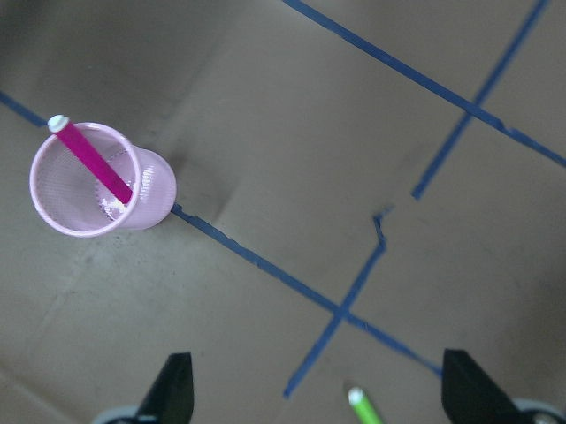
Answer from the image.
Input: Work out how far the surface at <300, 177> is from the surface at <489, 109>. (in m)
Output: 0.195 m
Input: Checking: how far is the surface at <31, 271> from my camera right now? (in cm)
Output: 41.9 cm
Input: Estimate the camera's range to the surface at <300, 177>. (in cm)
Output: 40.7 cm
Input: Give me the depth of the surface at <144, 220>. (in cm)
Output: 36.2 cm
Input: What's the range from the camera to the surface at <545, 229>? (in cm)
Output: 39.2 cm
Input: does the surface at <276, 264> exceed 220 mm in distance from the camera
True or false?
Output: true
